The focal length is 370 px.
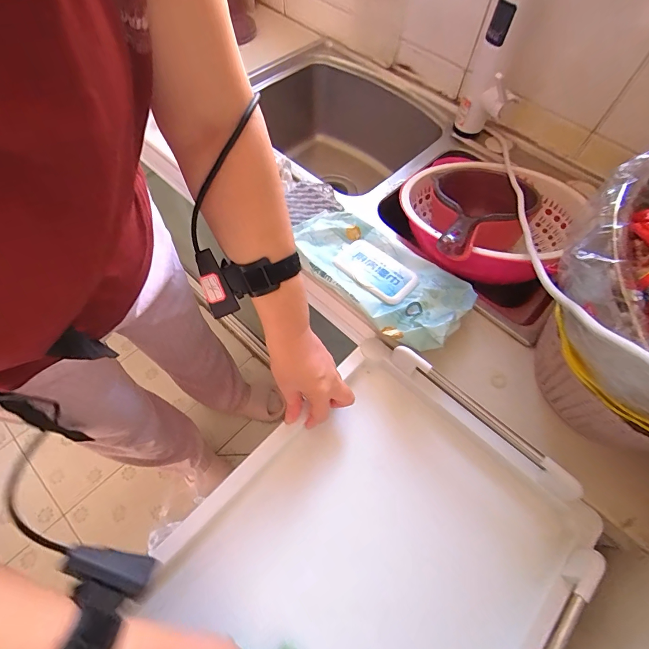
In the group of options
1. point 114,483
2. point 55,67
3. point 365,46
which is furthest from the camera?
point 114,483

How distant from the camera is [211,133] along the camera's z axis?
300 millimetres

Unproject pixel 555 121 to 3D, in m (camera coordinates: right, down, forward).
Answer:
(0.409, -0.361, 0.655)

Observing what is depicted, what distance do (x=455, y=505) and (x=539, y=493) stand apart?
0.095 meters

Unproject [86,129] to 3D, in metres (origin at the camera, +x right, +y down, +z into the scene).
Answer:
(-0.125, -0.103, 0.195)

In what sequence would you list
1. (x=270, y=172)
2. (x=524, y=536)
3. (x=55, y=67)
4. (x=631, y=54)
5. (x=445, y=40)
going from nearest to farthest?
1. (x=55, y=67)
2. (x=270, y=172)
3. (x=524, y=536)
4. (x=631, y=54)
5. (x=445, y=40)

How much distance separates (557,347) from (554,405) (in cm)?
9.5

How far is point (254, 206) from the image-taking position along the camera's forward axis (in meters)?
0.343

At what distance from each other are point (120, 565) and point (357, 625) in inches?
11.18

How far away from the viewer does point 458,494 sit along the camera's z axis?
450mm

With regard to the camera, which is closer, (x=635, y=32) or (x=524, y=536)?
(x=524, y=536)

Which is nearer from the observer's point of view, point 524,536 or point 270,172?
point 270,172

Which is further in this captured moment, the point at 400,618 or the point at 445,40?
the point at 445,40

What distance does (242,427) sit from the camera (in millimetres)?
1219

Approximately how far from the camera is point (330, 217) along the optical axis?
56.2 centimetres

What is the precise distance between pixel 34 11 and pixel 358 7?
2.711 ft

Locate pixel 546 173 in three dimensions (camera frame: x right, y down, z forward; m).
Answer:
(0.405, -0.276, 0.674)

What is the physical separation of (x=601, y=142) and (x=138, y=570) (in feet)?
2.792

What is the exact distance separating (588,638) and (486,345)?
324 mm

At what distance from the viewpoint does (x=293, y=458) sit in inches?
18.75

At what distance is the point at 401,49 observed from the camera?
76.9 cm

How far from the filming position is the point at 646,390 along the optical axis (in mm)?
291

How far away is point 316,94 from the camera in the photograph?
906 millimetres
